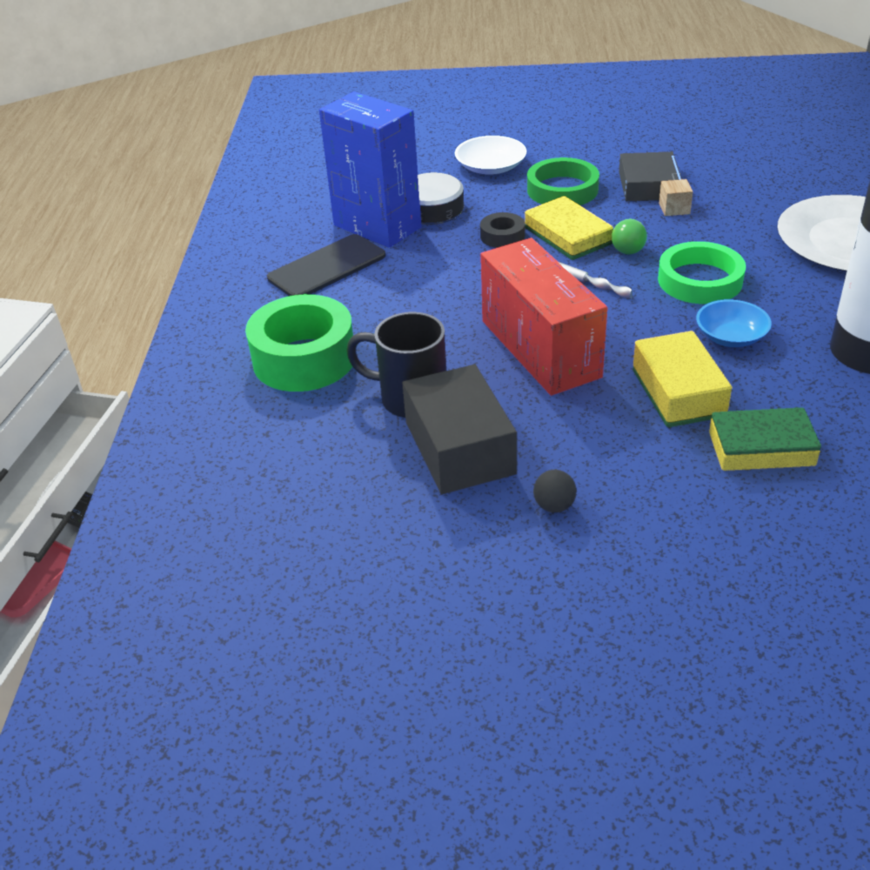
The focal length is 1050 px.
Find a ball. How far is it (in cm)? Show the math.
Location: (629, 237)
Edge pixels: (612, 236), (646, 236)
Size in pixels = 646 - 612 = 34 px
Real size ≈ 4.2 cm
Distance from the camera = focal length * real size / size in pixels = 1050 * 4.2 / 34 = 129.7 cm
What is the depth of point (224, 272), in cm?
132.1
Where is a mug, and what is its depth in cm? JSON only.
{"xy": [401, 363], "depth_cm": 104.3}
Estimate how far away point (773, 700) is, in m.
0.81
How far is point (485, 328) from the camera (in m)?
1.20
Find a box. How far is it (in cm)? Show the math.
Location: (371, 168)
Edge pixels: (365, 96), (375, 241)
Size in pixels = sqrt((375 - 365)^2 + (241 - 96)^2) = 145 px
Real size ≈ 17.7 cm
Distance from the camera = focal length * real size / size in pixels = 1050 * 17.7 / 145 = 128.2 cm
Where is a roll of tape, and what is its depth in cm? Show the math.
Location: (502, 229)
Edge pixels: (480, 230), (524, 230)
Size in pixels = 524 - 480 = 44 px
Real size ≈ 5.5 cm
Distance from the camera = focal length * real size / size in pixels = 1050 * 5.5 / 44 = 131.2 cm
